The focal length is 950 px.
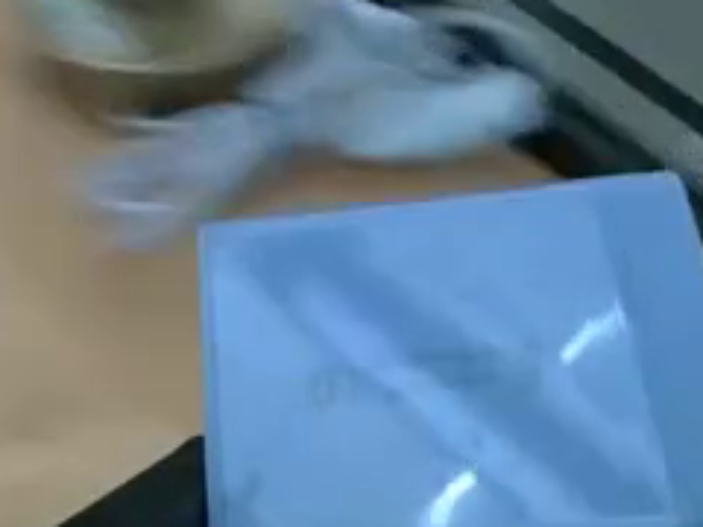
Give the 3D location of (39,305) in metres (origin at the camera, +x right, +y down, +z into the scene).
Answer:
(-0.087, 0.012, 0.269)

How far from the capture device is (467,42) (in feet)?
1.006

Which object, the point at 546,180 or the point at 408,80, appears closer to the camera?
the point at 408,80

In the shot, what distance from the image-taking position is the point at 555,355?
87mm

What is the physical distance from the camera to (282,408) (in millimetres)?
87

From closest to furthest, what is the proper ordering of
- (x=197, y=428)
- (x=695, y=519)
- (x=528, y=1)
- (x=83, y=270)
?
(x=695, y=519)
(x=197, y=428)
(x=83, y=270)
(x=528, y=1)

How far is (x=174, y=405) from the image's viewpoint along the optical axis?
25.6 cm

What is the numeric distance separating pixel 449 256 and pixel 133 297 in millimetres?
196

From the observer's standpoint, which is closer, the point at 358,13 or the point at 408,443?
the point at 408,443

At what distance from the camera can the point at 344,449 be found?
84 mm

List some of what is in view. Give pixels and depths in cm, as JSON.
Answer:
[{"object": "light blue block", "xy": [458, 411], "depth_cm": 8.5}]

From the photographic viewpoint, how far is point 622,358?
8.7 cm

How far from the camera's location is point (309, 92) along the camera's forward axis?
29.5cm

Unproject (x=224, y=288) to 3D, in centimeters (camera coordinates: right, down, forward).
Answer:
(-1.2, 0.3, 9.3)

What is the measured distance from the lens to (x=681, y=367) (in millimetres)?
86

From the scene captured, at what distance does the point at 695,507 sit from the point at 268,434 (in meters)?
0.038

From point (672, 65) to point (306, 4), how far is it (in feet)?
4.913

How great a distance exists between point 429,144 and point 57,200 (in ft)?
0.376
